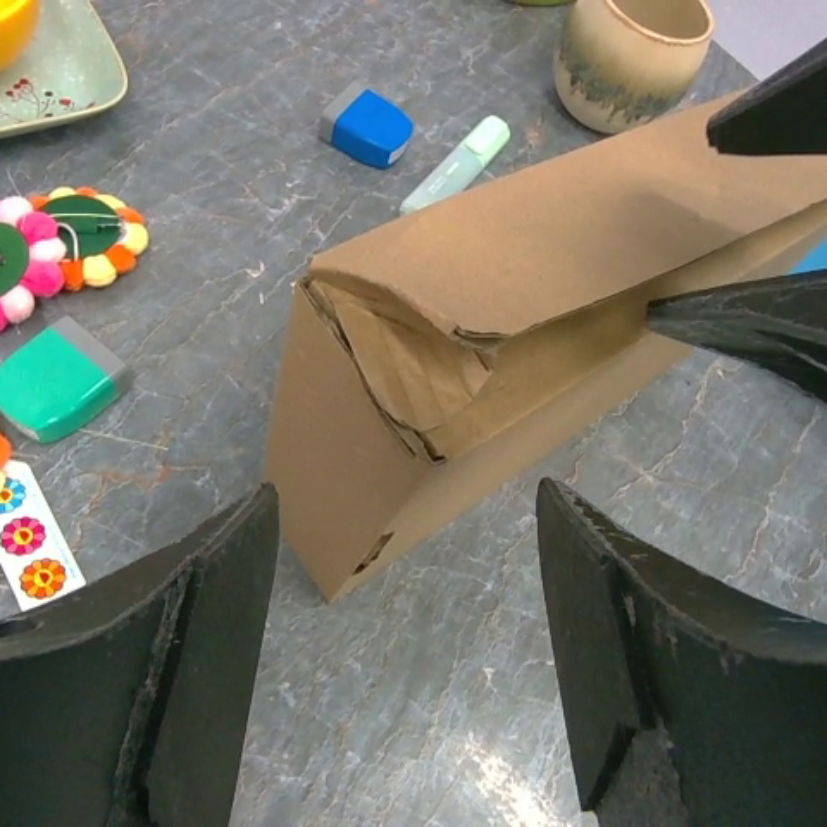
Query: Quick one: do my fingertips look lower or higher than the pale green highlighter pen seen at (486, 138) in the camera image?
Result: lower
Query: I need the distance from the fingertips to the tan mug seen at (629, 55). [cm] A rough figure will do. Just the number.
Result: 42
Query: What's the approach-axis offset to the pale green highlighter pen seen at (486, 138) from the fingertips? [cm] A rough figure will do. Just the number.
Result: 36
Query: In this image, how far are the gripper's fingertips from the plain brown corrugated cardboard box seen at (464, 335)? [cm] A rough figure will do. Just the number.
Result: 4
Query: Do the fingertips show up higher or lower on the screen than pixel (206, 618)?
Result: higher
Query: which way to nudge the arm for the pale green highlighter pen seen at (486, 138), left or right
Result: right
